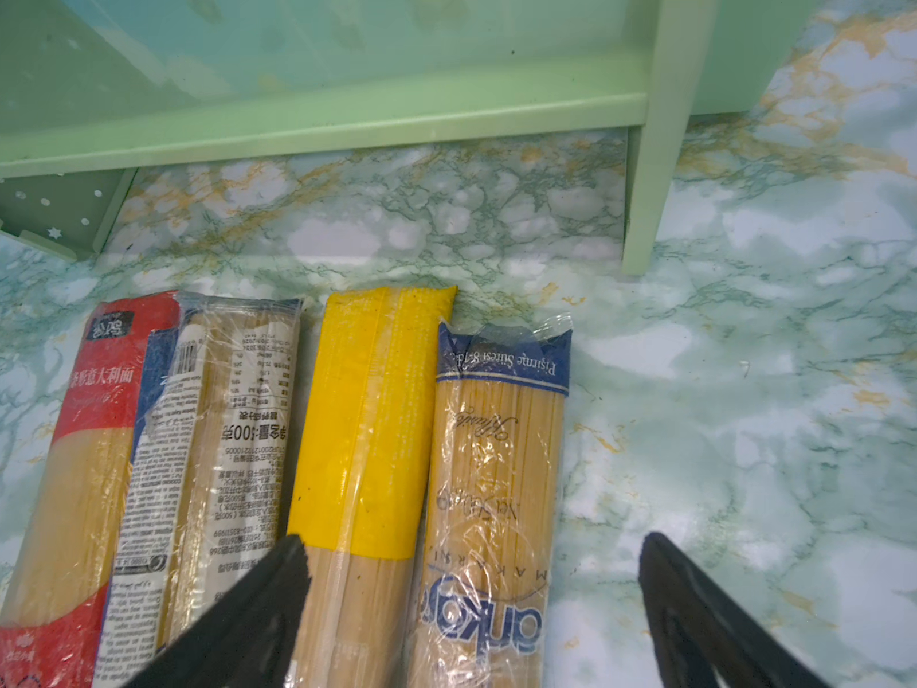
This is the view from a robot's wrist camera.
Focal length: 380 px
Prompt: If this image were rotated 180 degrees, which side of the white label at (145, 543) would the gripper be on, left or right?
Response: Left.

Prompt: If the photo were flipped horizontally, which side would the white label at (145, 543) be on, right or left?
Response: Right.

